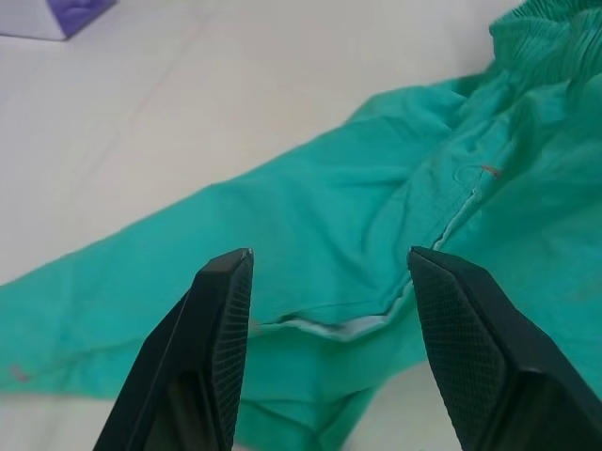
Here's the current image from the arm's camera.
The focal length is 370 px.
Along the camera's viewing axis, how much farther is the spot at (449, 110) than the spot at (102, 336) (millimeters)? Tell me briefly. About 79 mm further away.
For my depth test, please say which of the spot at (337, 335) and the spot at (473, 146) is the farther object. Tell me briefly. The spot at (473, 146), by depth.
Does the spot at (233, 385) fall at a range of less than 200 mm from the camera? yes
what is distance of the spot at (495, 377) to the camera
Answer in millimeters. Tell me briefly. 60 mm from the camera.
The spot at (102, 172) — depth (millimeters)? Tell me briefly. Depth: 265 mm.
